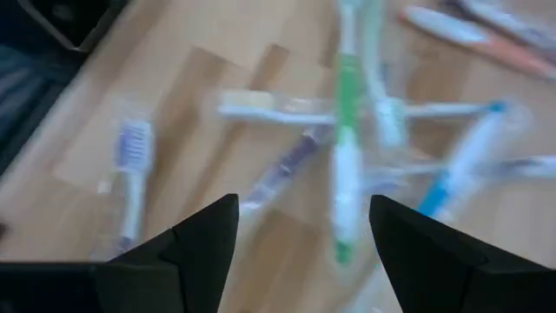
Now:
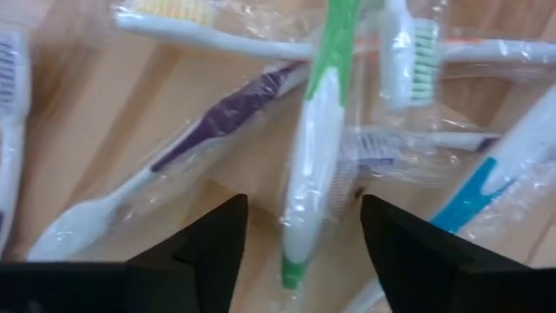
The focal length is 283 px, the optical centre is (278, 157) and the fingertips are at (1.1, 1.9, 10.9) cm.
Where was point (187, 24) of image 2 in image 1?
[259, 109]
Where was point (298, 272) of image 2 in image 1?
[347, 250]
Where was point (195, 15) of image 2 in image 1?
[262, 104]
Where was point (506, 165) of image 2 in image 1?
[458, 176]
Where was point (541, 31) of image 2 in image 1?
[458, 98]
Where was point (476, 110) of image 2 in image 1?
[433, 149]
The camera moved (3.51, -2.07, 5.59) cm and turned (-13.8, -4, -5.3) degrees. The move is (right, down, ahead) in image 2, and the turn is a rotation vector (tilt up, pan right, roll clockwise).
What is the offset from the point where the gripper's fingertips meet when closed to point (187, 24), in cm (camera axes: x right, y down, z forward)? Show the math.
Match in image 1: (259, 109)
Lens distortion: small
Corrected for the turn = (259, 109) rotated by (13.8, 4, 5.3) degrees = (286, 34)
Parallax in x = 286 - 187 = 99 px
Pixels from centre = 286 - 278 = 8 px
Depth = (focal length * move right - pixels from centre * move ahead) / parallax = (283 * 3.51 - 8 * 5.59) / 99 = (993.33 - 44.72) / 99 = 948.61 / 99 = 9.6 cm
Right of the camera = (x - centre x) * depth / focal length = (187 - 278) * 9.6 / 283 = -3.1 cm
Down from the camera = (y - centre y) * depth / focal length = (24 - 157) * 9.6 / 283 = -4.5 cm
Offset = (right, down, depth) - fingertips = (-3.1, -4.5, 9.6) - (1.1, 1.9, 10.9) = (-4.2, -6.4, -1.3) cm
Is that point where the fingertips would close? no
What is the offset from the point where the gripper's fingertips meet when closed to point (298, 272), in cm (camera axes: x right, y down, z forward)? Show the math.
Match in image 1: (347, 250)
Lens distortion: small
Corrected for the turn = (347, 250) rotated by (13.8, 4, 5.3) degrees = (359, 186)
Parallax in y = 186 - 272 = -86 px
Pixels from centre = 186 - 157 = 29 px
Depth = (focal length * move down - pixels from centre * move ahead) / parallax = (283 * (-2.07) - 29 * 5.59) / (-86) = (-585.81 - 162.11) / (-86) = -747.92 / (-86) = 8.7 cm
Right of the camera = (x - centre x) * depth / focal length = (298 - 278) * 8.7 / 283 = 0.6 cm
Down from the camera = (y - centre y) * depth / focal length = (272 - 157) * 8.7 / 283 = 3.5 cm
Offset = (right, down, depth) - fingertips = (0.6, 3.5, 8.7) - (1.1, 1.9, 10.9) = (-0.5, 1.6, -2.2) cm
Is that point where the fingertips would close? maybe
